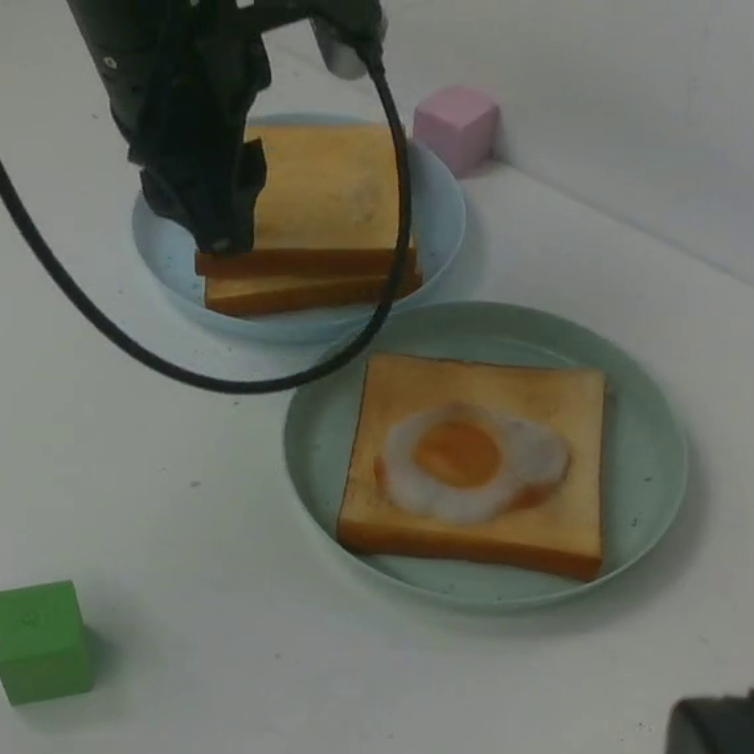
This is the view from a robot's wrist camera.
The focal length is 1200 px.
Measured from the camera, the pink cube @ <458, 114> is 69.7 centimetres away.
Measured from the camera, the plate @ <487, 332> is 62.3 centimetres away.
Measured from the camera, the green cube @ <40, 650> is 48.3 centimetres away.
The span of the pink cube @ <458, 114> from edge to edge is 4.9 centimetres.
